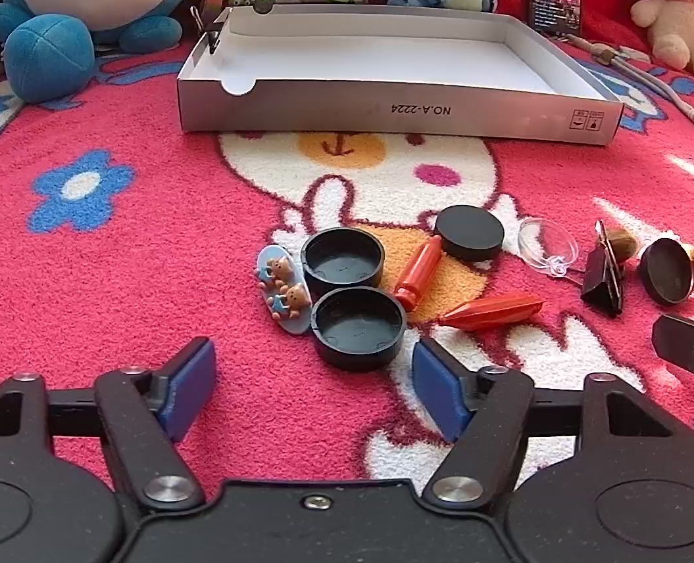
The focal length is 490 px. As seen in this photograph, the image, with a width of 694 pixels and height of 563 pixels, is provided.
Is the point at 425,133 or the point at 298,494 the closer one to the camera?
the point at 298,494

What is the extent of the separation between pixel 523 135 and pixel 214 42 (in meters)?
0.25

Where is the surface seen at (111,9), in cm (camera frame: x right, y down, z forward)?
(-21.5, -24.5, 36.1)

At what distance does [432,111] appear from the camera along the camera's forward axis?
0.28 metres

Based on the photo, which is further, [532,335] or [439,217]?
[439,217]

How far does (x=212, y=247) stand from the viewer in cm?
21.3

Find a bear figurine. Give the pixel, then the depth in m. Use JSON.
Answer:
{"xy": [282, 289], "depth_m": 0.184}

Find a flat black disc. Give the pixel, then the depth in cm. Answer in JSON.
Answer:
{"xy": [470, 232], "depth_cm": 21.9}

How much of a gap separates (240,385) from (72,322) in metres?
0.08

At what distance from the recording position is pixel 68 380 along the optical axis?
6.10 inches

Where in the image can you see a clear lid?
(548, 243)

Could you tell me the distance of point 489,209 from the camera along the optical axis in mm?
244

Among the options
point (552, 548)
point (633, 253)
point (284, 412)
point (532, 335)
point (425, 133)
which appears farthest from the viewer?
point (425, 133)

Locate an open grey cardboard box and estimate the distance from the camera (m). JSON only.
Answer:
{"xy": [399, 113], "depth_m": 0.284}

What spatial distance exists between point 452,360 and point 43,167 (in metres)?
0.26

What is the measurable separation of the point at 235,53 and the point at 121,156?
0.19 m

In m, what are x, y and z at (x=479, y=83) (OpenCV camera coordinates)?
(0.112, -0.161, 0.372)

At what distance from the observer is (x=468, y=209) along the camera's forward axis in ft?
0.76

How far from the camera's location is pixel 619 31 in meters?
0.53

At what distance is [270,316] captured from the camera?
187 millimetres

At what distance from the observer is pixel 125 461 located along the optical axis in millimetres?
67
